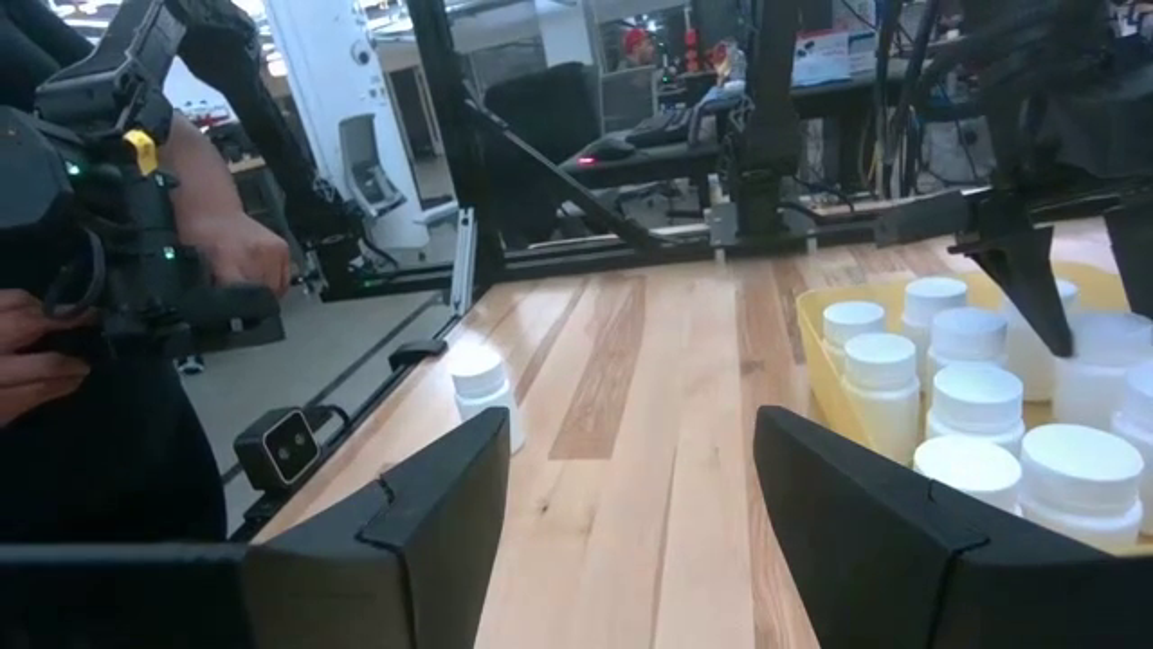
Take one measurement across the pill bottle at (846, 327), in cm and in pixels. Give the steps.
True size ~ 4.0 cm
Endpoints: (825, 348), (872, 303)
Size in the image = sqrt((872 - 825)**2 + (348 - 303)**2) = 65 px
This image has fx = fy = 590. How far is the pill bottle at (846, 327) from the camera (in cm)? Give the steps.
Distance = focal length * true size / size in the image = 590 * 4.0 / 65 = 36.3 cm
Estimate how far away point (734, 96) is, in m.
0.670
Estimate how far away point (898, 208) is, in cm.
29.5
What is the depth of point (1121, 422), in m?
0.263
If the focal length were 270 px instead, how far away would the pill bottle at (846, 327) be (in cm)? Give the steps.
Distance = focal length * true size / size in the image = 270 * 4.0 / 65 = 16.6 cm
